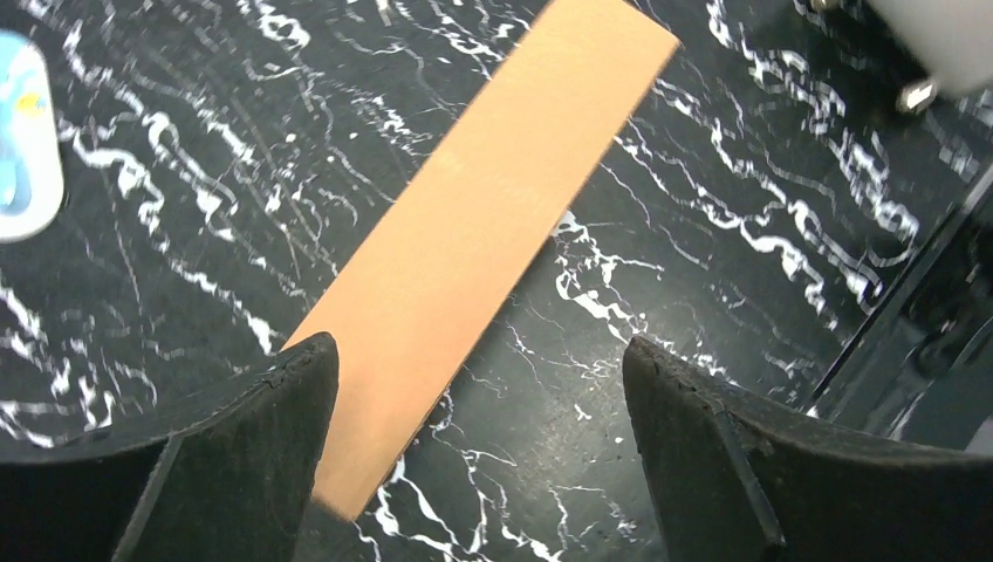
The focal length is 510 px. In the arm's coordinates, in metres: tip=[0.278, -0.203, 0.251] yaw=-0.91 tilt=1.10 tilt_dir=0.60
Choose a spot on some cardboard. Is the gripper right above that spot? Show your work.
Cardboard: pixel (408, 305)
Spot straight below the gripper: (464, 359)
Gap right in the image ≈ -0.023 m
Gap up in the image ≈ 0.021 m
Image right, in the arm's axes = (cos(yaw), sin(yaw)) = (cos(-0.91), sin(-0.91)) = (0.614, -0.790)
Image up, in the arm's axes = (-sin(yaw), cos(yaw)) = (0.790, 0.614)
Move = gap right · image right + gap up · image up = -0.023 · (0.614, -0.790) + 0.021 · (0.790, 0.614) = (0.002, 0.031) m
Goal = tip + move = (0.278, -0.203) + (0.002, 0.031) = (0.280, -0.172) m
Length of the move = √(0.002² + 0.031²) = 0.031 m
Lined up (within 0.02 m)? 0.031 ≥ 0.02, so no
